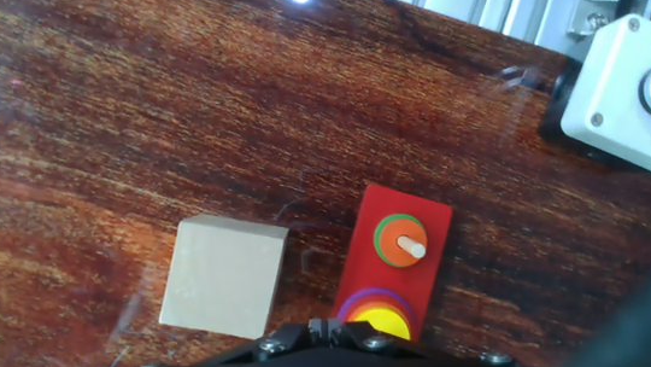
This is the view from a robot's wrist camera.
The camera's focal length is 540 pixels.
Q1. How far away does the spot at x=117, y=11 sit from the point where this was shot? (Unit: inches) Number only.
A1. 14.3

Q2. Say the depth of the spot at x=494, y=42. (Unit: inches) Number only.
A2. 14.6

Q3. At what distance from the camera does the spot at x=556, y=149 appear? (Unit: inches) Number only.
A3. 14.7

Q4. Let me know the depth of the spot at x=75, y=153. (Unit: inches) Number only.
A4. 14.3

Q5. Between the spot at x=62, y=92 and the spot at x=117, y=11, what's the distance? (Unit: inches) Number only.
A5. 2.5

Q6. Looking at this photo, what's the depth of the spot at x=500, y=12? (Unit: inches) Number only.
A6. 14.7

Q7. Where along the depth axis is the spot at x=123, y=99, counting from the camera? (Unit: inches) Number only.
A7. 14.3

